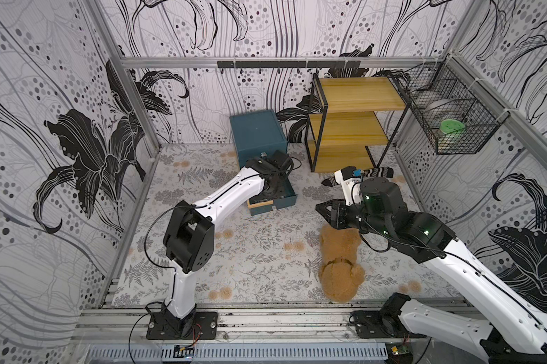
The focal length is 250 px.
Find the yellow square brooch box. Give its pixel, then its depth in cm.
(252, 203), 89.7 cm
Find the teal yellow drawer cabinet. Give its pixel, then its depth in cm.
(254, 137), 95.7 cm
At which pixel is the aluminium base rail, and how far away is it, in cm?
(96, 324), 77.2 cm
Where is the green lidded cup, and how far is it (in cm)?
(448, 126), 80.9 cm
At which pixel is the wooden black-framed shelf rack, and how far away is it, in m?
(338, 135), 1.004 m
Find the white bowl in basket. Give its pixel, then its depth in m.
(445, 109), 0.805 m
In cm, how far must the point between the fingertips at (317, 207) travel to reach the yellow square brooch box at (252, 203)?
28.3
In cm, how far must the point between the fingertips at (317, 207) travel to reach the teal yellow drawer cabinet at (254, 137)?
39.6
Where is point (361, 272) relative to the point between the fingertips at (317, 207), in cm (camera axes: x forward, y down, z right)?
6.0, 20.0, 13.9
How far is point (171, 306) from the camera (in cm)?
62.7
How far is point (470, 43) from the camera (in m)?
0.85
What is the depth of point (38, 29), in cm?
61.8
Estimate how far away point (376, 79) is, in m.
1.01
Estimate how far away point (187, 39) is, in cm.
89.3
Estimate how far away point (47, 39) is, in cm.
64.6
